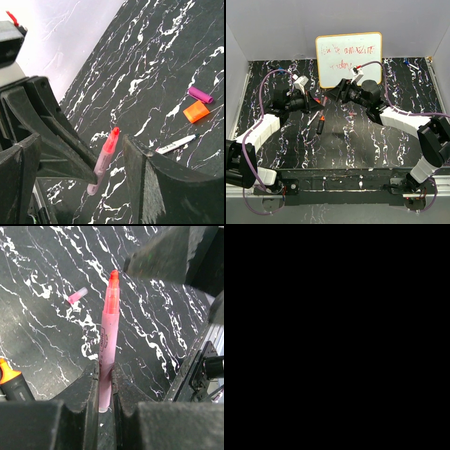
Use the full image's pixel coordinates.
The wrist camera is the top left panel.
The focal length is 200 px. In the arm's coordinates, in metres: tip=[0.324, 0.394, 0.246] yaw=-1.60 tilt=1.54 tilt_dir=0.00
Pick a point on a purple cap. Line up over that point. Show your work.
Purple cap: pixel (200, 94)
Where the gripper would land: (112, 153)
Gap right in the picture ≈ 0.056 m
Gap up in the picture ≈ 0.142 m
Picture right, in the arm's axes = (cos(yaw), sin(yaw)) = (cos(-1.60), sin(-1.60)) = (-0.029, -1.000)
Picture up, in the arm's axes = (-sin(yaw), cos(yaw)) = (1.000, -0.029)
Move = gap right · picture right + gap up · picture up = 0.056 · (-0.029, -1.000) + 0.142 · (1.000, -0.029) = (0.140, -0.060) m
New position = tip + move = (0.324, 0.394) + (0.140, -0.060) = (0.464, 0.334) m
Length of the move = √(0.140² + (-0.060)²) = 0.152 m
Lined up before the move (within 0.02 m)? 0.152 ≥ 0.02, so no
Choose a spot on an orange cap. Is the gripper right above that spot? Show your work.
Orange cap: pixel (196, 112)
Where the gripper would land: (112, 153)
Gap right in the picture ≈ 0.040 m
Gap up in the picture ≈ 0.114 m
Picture right, in the arm's axes = (cos(yaw), sin(yaw)) = (cos(-1.60), sin(-1.60)) = (-0.029, -1.000)
Picture up, in the arm's axes = (-sin(yaw), cos(yaw)) = (1.000, -0.029)
Move = gap right · picture right + gap up · picture up = 0.040 · (-0.029, -1.000) + 0.114 · (1.000, -0.029) = (0.113, -0.043) m
New position = tip + move = (0.324, 0.394) + (0.113, -0.043) = (0.437, 0.351) m
Length of the move = √(0.113² + (-0.043)²) = 0.121 m
Lined up (within 0.02 m)? 0.121 ≥ 0.02, so no
